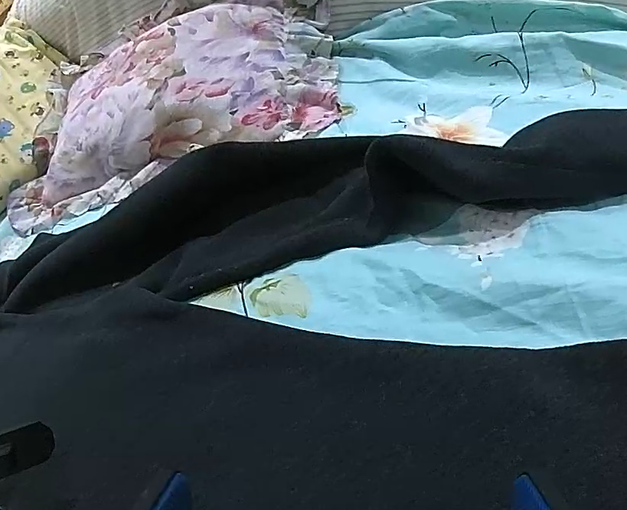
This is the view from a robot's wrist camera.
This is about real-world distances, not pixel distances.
The segment joining the point at <487, 210> and the point at <520, 389> has a length of 5.4 inches.
In camera coordinates, the point at <520, 389> has a depth of 6.0 inches.
The distance between the lens and the point at <264, 204> is 13.7 inches.
Between the point at <455, 34> and the point at <487, 210>, the one more in the foreground is the point at <487, 210>.
Looking through the camera, the point at <213, 34> is about 20.1 inches away.
In the real scene, the point at <213, 34> and the point at <264, 204> are separated by 11.6 inches, point to point.
